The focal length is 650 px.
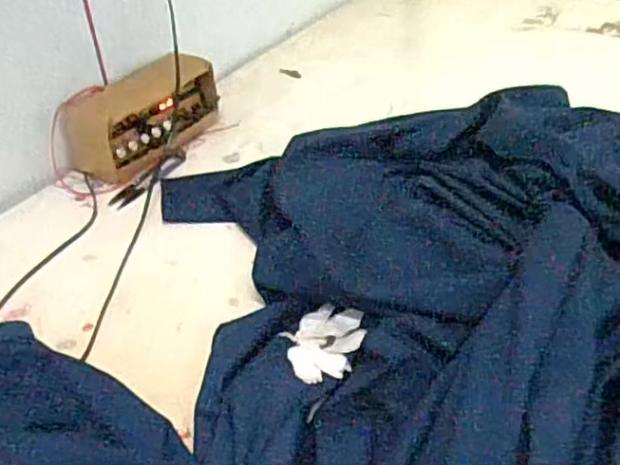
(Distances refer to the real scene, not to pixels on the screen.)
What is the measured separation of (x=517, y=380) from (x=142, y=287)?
0.334 metres

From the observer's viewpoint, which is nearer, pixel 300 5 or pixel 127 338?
pixel 127 338

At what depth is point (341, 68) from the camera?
0.923 metres

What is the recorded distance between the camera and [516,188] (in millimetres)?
580

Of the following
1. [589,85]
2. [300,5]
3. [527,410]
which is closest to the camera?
[527,410]

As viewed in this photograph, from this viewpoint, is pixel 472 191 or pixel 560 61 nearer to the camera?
pixel 472 191

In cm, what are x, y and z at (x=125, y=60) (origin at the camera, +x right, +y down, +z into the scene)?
(-21.3, -19.9, 75.9)

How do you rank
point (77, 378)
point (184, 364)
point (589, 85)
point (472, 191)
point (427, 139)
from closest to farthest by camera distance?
point (77, 378) → point (184, 364) → point (472, 191) → point (427, 139) → point (589, 85)

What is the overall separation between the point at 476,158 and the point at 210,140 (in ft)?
1.049

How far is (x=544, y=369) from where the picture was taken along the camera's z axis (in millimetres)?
419

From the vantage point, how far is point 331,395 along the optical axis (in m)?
0.455

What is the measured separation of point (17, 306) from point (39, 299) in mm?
19

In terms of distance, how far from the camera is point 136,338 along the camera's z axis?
537 millimetres

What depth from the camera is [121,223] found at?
2.155 ft

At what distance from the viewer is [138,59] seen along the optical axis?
77.3 centimetres

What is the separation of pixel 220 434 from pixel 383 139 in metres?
0.351

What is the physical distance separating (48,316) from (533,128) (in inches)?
18.52

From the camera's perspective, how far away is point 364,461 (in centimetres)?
40.9

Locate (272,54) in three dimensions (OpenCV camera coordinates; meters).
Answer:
(-0.057, -0.266, 0.985)

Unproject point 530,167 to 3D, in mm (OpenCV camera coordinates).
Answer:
(199, -58, 591)

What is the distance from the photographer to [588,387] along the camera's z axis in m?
0.400

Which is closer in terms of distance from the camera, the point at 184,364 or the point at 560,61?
the point at 184,364

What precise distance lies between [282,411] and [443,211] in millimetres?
238
